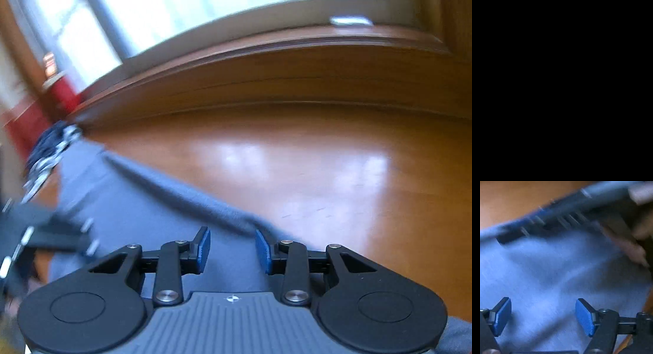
Going straight from the surface at [486, 286] to the surface at [640, 211] covers 157 millimetres.
Relative to the camera, the surface at [520, 325] sits at a depth of 136 millimetres.
Comparing how far the surface at [486, 286] and the surface at [601, 332] are from the camera, the farther is the surface at [486, 286].
Looking at the surface at [650, 223] and the surface at [600, 196], what sits nearer the lens is the surface at [600, 196].
From the viewpoint of this photo, the surface at [640, 211] is 148 millimetres away.
